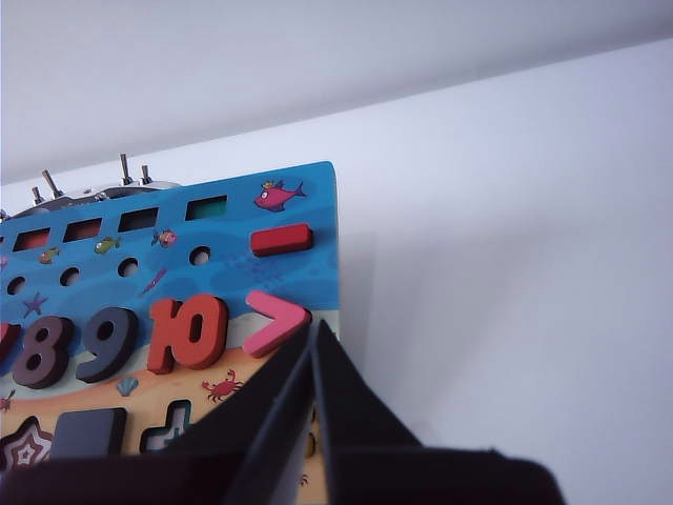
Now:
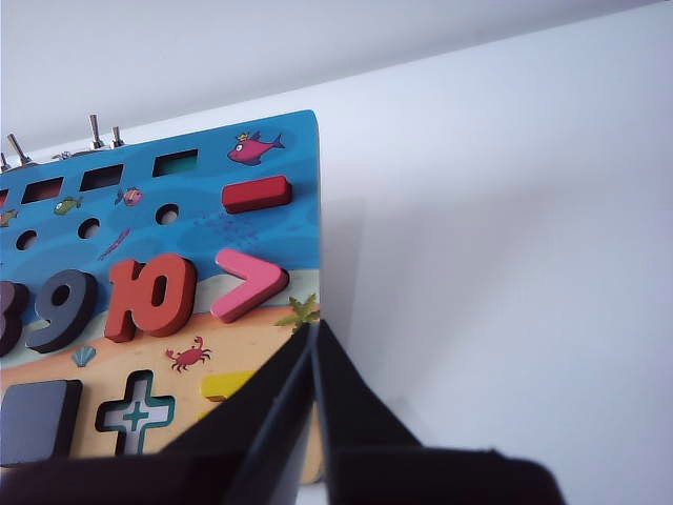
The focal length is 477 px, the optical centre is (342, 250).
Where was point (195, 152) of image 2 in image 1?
[224, 197]
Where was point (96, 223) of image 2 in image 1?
[134, 262]
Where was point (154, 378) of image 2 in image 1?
[191, 407]
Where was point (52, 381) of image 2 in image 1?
[99, 409]
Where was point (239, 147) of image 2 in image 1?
[264, 195]
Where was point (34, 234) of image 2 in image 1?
[76, 271]
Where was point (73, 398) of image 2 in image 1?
[118, 424]
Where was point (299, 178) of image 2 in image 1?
[319, 225]
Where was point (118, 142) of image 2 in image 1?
[146, 179]
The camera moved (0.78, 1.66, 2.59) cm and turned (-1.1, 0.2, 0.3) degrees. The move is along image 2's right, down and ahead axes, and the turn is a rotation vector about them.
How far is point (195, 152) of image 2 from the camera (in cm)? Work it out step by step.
Match in image 1: (224, 197)
Lens distortion: small
Corrected for the turn = (224, 197) rotated by (1.1, -0.2, -0.3) degrees = (222, 188)
Disparity in y = 188 − 152 = 36 px
Pixels from centre = 188 − 250 = -62 px
Depth = (focal length × move down − pixels from centre × move ahead) ÷ disparity = (477 × 1.66 − (-62) × 2.59) ÷ 36 = (791.82 − (-160.58)) ÷ 36 = 952.4 ÷ 36 = 26.5 cm
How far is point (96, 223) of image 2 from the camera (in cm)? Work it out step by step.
Match in image 1: (134, 262)
Lens distortion: small
Corrected for the turn = (134, 262) rotated by (1.1, -0.2, -0.3) degrees = (132, 254)
Disparity in x = 132 − 96 = 36 px
Pixels from centre = 132 − 342 = -210 px
Depth = (focal length × move right − pixels from centre × move ahead) ÷ disparity = (477 × 0.78 − (-210) × 2.59) ÷ 36 = (372.06 − (-543.9)) ÷ 36 = 915.96 ÷ 36 = 25.4 cm
